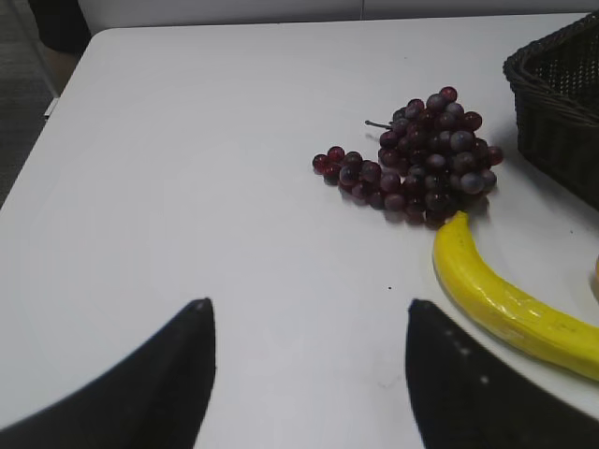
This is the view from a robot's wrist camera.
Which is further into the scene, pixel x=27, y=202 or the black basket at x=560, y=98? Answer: pixel x=27, y=202
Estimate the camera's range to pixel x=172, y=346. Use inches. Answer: roughly 3.6in
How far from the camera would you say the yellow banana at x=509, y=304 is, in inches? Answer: roughly 13.5in
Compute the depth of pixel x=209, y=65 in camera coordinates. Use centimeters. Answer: roughly 63.6cm
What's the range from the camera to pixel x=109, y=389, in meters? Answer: roughly 0.077m
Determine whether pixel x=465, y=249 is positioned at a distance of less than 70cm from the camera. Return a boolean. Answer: true
